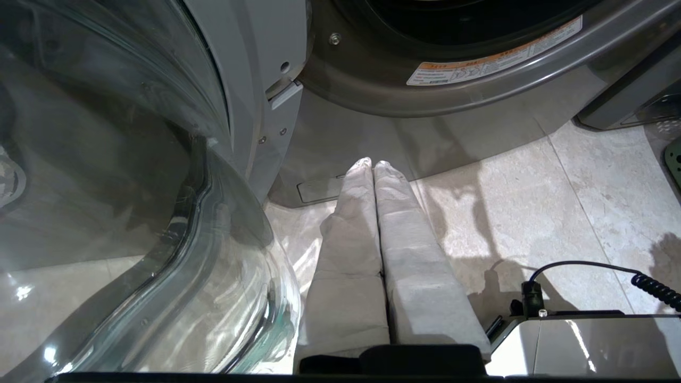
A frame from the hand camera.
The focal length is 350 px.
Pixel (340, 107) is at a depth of 39.9 cm.
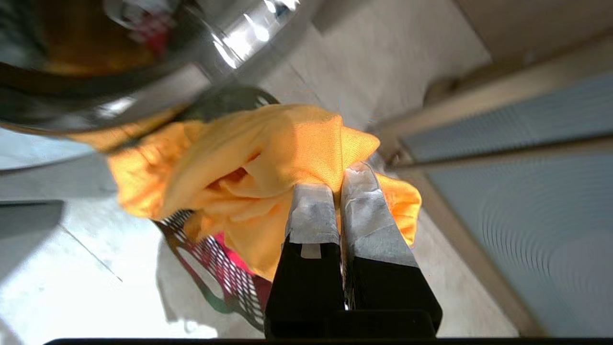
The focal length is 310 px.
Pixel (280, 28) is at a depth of 46.4 cm.
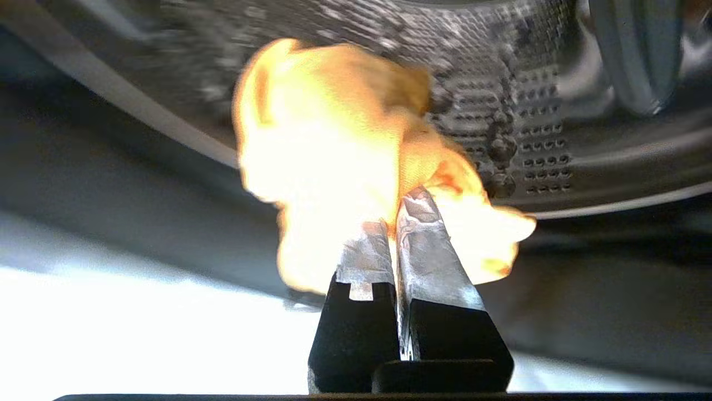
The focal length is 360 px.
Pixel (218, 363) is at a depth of 59.9 cm.
